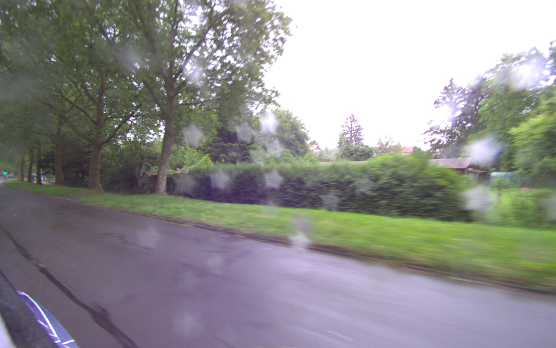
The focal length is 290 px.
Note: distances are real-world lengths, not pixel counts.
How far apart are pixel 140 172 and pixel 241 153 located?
1735 centimetres

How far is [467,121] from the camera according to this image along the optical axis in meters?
54.7

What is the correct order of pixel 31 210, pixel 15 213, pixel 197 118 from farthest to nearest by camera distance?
pixel 197 118 → pixel 31 210 → pixel 15 213

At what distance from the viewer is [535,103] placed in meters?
30.8

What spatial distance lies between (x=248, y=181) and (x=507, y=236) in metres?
14.5

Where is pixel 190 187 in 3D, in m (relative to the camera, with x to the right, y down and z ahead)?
(-6.72, 1.11, 23.25)

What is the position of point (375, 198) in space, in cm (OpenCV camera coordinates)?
(460, 111, 1303)

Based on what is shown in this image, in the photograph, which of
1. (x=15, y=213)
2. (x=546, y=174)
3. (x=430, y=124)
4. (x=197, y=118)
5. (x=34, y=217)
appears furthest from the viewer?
(x=430, y=124)

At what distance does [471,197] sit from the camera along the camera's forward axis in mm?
13306

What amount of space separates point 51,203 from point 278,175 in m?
12.5

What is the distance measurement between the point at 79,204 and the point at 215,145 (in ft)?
97.7

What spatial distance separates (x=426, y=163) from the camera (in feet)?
41.5

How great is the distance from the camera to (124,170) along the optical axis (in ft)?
110

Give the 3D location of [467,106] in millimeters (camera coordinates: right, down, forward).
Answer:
(36284, -12056, 54196)

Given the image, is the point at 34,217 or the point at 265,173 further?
the point at 265,173

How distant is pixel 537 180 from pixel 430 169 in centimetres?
2546

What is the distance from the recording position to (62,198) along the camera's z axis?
1937 centimetres

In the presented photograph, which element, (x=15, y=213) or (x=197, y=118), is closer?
(x=15, y=213)

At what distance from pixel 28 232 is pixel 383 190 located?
490 inches

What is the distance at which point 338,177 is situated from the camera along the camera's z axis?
14.4 m

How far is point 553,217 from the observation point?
479 inches

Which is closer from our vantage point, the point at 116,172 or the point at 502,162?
the point at 116,172

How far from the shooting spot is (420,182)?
1184 centimetres
